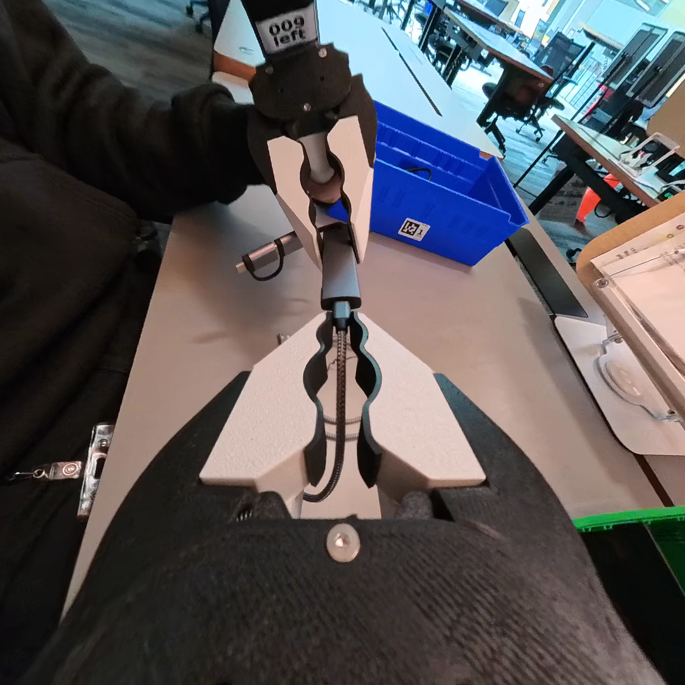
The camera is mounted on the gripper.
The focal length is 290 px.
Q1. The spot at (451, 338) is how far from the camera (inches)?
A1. 15 inches.

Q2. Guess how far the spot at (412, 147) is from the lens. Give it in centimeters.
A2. 52 centimeters.

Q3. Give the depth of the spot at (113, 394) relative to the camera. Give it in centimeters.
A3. 26 centimeters.

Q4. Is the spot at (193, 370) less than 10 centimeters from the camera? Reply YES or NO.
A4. NO.

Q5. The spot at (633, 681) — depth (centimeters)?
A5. 4 centimeters.

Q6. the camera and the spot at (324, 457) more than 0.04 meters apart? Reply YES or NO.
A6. YES.

